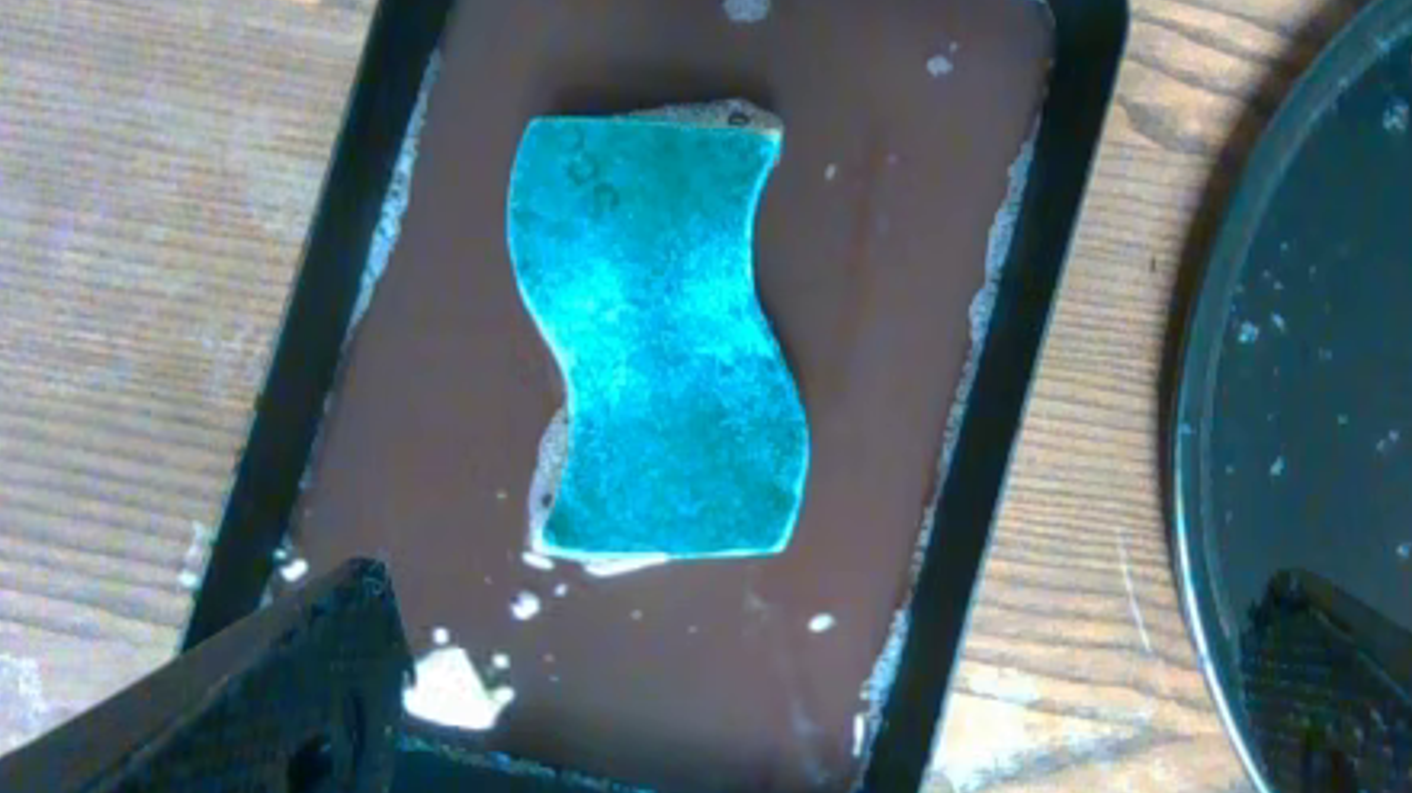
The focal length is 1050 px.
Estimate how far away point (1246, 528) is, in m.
0.32
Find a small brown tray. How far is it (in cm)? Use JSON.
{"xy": [896, 316], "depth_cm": 31.0}
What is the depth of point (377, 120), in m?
0.27
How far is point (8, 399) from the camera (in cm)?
27.8
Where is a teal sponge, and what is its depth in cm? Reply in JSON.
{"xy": [659, 341], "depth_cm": 27.6}
